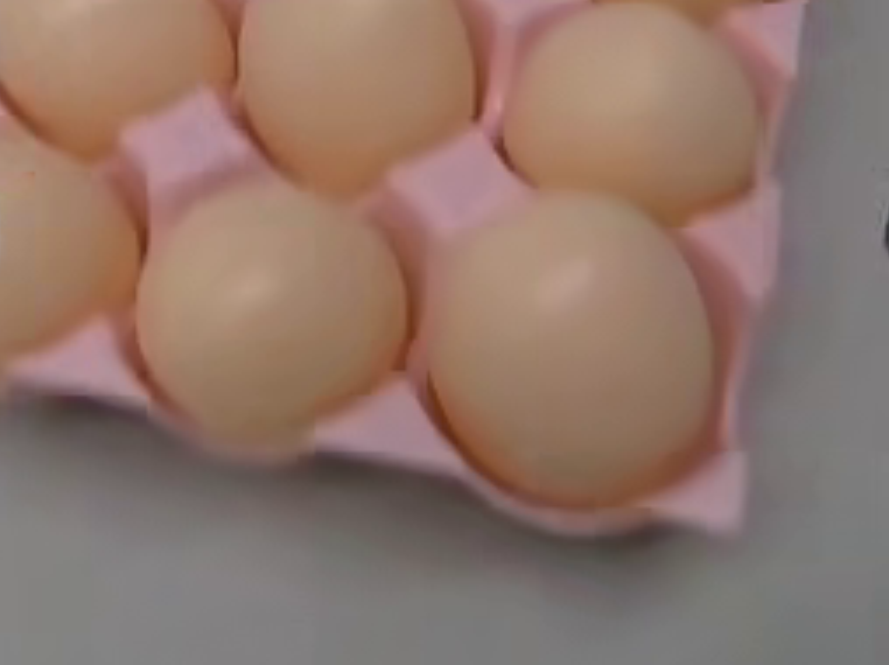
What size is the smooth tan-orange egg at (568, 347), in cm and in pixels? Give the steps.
True size ≈ 4.1 cm
Opposite edges: (498, 219), (650, 495)
Size in the image = sqrt((650 - 498)^2 + (495 - 219)^2) = 315 px
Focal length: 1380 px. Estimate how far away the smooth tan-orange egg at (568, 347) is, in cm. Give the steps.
Depth = focal length * true size / size in the image = 1380 * 4.1 / 315 = 18.0 cm
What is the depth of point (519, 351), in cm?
17.7
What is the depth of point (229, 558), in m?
0.198
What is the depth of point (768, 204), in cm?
19.8
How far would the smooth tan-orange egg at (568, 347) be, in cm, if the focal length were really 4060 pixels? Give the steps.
Depth = focal length * true size / size in the image = 4060 * 4.1 / 315 = 52.8 cm
